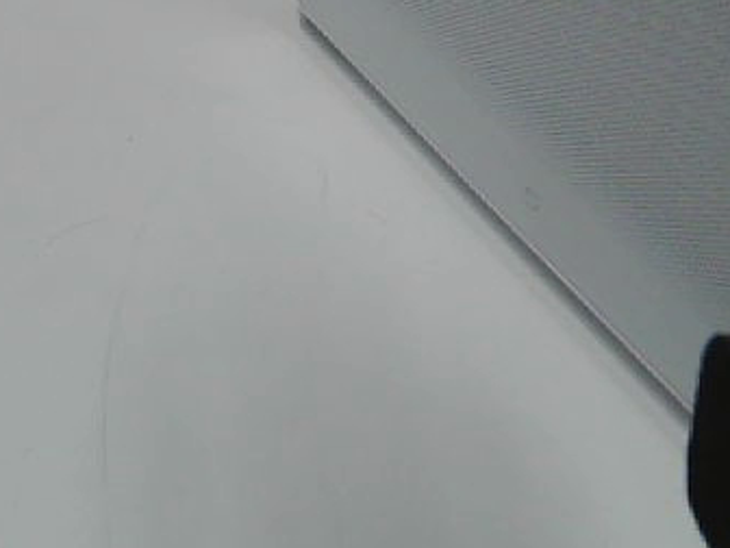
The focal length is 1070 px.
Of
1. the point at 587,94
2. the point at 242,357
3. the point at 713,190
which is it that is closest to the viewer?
the point at 713,190

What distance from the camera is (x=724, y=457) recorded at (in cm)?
12.0

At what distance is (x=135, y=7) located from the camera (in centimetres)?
53.7

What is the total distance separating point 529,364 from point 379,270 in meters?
0.07

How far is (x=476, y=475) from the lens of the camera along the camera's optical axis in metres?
0.38

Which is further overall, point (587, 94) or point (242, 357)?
point (242, 357)

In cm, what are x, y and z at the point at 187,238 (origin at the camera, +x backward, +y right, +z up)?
(-44.4, -7.4, 1.5)

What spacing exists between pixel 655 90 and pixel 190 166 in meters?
0.21

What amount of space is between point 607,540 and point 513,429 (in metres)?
0.05

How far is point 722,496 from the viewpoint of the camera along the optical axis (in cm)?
12.1

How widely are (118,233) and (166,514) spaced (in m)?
0.13

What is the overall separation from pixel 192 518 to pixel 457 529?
8.9 cm

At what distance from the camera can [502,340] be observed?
1.373 ft

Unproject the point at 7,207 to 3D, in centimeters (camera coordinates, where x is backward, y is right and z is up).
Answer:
(-45.1, -15.4, 2.8)

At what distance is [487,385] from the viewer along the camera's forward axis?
0.41m

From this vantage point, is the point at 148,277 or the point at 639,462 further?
the point at 148,277

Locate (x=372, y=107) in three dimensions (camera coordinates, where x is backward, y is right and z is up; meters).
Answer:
(-0.497, 0.004, 0.077)

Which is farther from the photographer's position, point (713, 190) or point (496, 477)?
point (496, 477)

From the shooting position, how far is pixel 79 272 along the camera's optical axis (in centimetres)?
43.1

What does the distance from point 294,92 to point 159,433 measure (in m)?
0.19

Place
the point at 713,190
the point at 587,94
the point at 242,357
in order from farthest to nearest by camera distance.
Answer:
the point at 242,357
the point at 587,94
the point at 713,190

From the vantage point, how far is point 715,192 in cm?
33.9

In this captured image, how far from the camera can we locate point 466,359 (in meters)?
0.41
